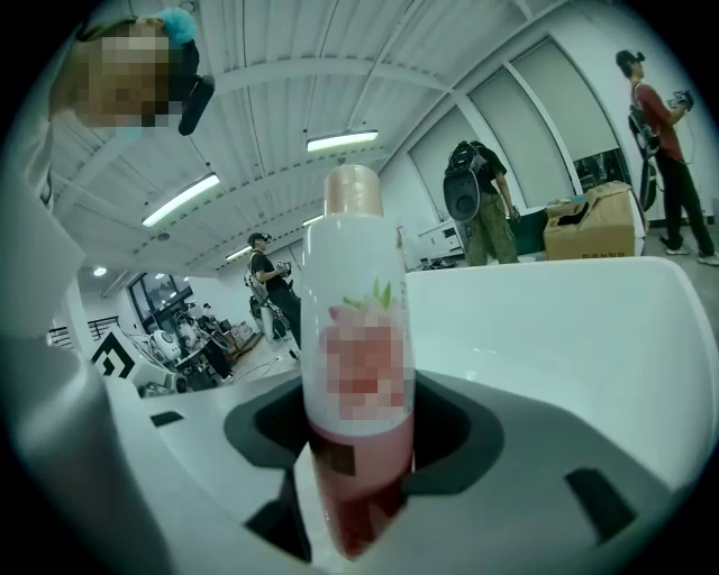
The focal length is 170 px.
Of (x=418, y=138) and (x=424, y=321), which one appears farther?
(x=418, y=138)

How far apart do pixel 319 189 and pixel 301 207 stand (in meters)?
0.890

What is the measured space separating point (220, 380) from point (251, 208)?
12.625 ft

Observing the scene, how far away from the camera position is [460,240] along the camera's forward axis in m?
2.863

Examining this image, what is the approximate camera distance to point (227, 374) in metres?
2.787

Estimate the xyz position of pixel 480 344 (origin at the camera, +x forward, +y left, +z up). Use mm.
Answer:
(833, -679, -330)

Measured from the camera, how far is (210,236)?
10.445 feet

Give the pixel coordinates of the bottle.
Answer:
[357,327]

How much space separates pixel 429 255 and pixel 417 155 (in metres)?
2.372

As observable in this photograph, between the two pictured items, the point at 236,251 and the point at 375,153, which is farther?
the point at 236,251

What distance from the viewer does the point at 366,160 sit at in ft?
10.899

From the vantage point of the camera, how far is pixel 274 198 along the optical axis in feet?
11.188

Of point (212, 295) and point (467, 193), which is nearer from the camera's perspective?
point (467, 193)

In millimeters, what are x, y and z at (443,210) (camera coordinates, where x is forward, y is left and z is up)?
(3428, -1833, 1721)

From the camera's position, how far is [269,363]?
8.634 ft

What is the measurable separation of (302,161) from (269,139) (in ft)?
3.145

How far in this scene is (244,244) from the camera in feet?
14.204

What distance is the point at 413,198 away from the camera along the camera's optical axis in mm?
3810
